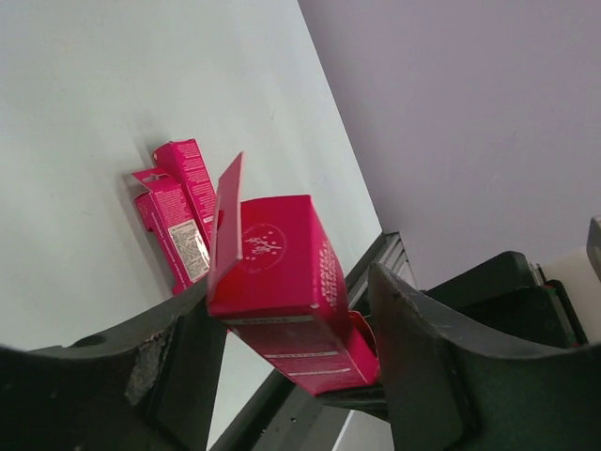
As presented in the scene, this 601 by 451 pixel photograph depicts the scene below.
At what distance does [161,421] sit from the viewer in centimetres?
7.4

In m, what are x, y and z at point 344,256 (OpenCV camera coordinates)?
(0.074, 0.053, 0.675)

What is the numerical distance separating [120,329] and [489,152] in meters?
0.833

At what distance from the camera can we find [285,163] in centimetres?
58.0

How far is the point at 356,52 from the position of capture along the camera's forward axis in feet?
2.654

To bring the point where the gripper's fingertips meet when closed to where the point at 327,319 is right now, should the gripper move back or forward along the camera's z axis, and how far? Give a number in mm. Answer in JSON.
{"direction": "back", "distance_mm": 42}

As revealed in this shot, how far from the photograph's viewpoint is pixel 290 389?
478 millimetres

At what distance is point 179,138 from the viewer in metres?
0.416

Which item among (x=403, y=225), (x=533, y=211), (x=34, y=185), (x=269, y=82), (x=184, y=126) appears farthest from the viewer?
(x=403, y=225)

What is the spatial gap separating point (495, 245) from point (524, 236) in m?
0.062

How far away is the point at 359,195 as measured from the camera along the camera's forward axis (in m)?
0.790

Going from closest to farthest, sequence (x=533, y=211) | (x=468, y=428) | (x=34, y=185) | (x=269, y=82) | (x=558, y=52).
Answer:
(x=468, y=428) → (x=34, y=185) → (x=269, y=82) → (x=558, y=52) → (x=533, y=211)

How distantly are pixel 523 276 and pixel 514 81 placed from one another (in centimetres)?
67.7

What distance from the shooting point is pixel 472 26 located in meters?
0.703

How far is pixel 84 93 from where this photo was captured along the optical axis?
13.12 inches

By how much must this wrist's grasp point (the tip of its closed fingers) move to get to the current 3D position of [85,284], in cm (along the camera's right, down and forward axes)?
(-17.8, 2.9, 15.1)

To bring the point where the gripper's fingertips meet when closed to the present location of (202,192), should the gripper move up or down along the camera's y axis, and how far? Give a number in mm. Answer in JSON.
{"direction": "up", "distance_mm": 55}

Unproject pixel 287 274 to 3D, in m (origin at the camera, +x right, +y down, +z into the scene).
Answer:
(-0.004, 0.013, 0.101)

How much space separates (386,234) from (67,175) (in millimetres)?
749

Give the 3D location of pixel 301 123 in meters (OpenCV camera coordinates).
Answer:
(-0.003, -0.186, 0.652)

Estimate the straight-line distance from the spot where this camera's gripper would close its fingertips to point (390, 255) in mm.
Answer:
724

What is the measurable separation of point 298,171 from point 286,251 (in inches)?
20.11

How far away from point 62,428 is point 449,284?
0.645ft

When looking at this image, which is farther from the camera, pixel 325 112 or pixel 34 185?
pixel 325 112

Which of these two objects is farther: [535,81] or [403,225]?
[403,225]

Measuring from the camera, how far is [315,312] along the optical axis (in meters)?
0.099
